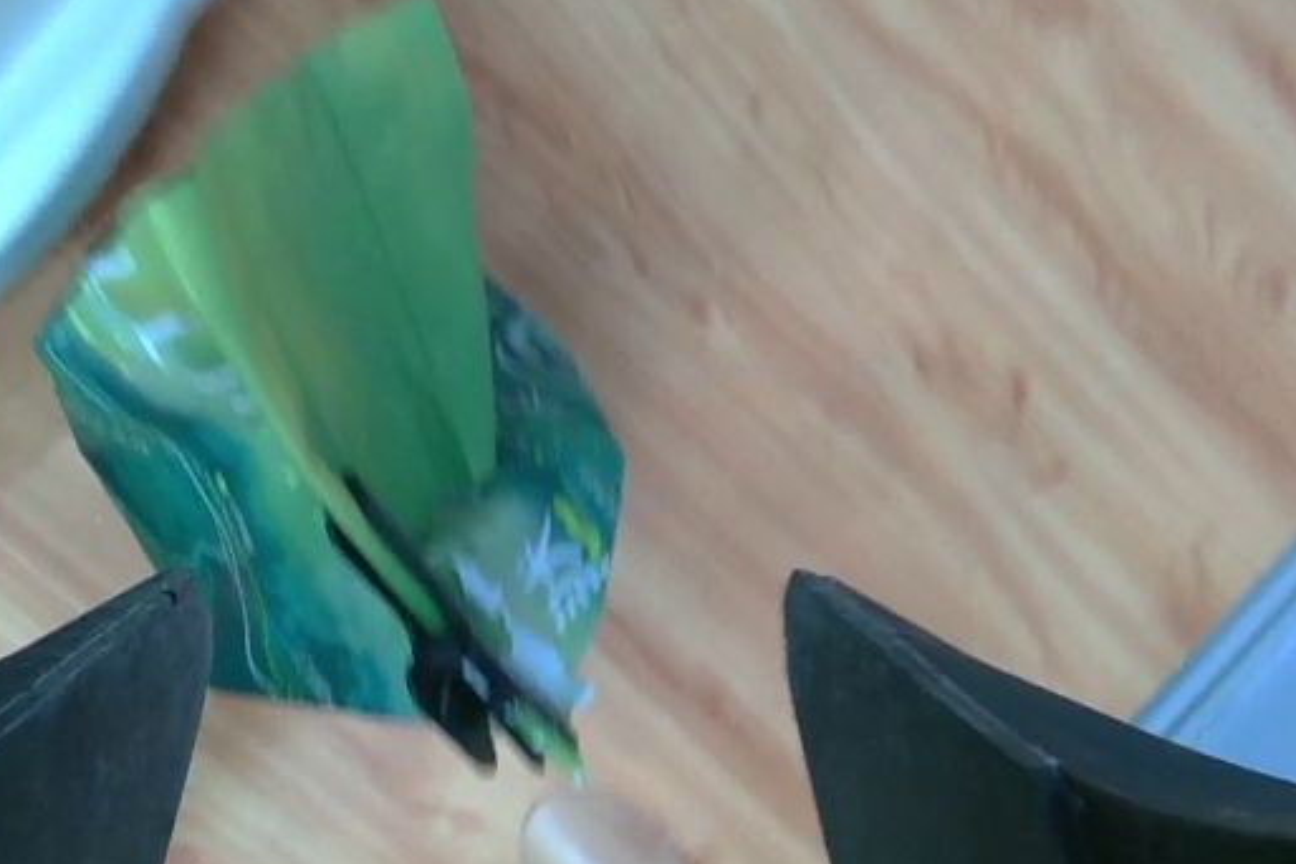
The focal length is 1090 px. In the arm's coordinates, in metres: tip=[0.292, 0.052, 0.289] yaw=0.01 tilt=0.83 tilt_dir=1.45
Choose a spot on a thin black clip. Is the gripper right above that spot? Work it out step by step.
Thin black clip: at (448, 655)
Going straight down, the gripper lands at: (412, 507)
Offset right in the image ≈ 0.007 m
Offset up in the image ≈ -0.032 m
Image right, in the arm's axes = (cos(yaw), sin(yaw)) = (cos(0.01), sin(0.01)) = (1.000, 0.010)
Image up, in the arm's axes = (-sin(yaw), cos(yaw)) = (-0.010, 1.000)
Move = offset right * image right + offset up * image up = 0.007 * (1.000, 0.010) + (-0.032) * (-0.010, 1.000) = (0.007, -0.032) m
New position = tip + move = (0.292, 0.052) + (0.007, -0.032) = (0.299, 0.020) m
Distance to move = sqrt(0.007^2 + (-0.032)^2) = 0.033 m
Lined up (within 0.02 m)? 0.033 >= 0.02, so no
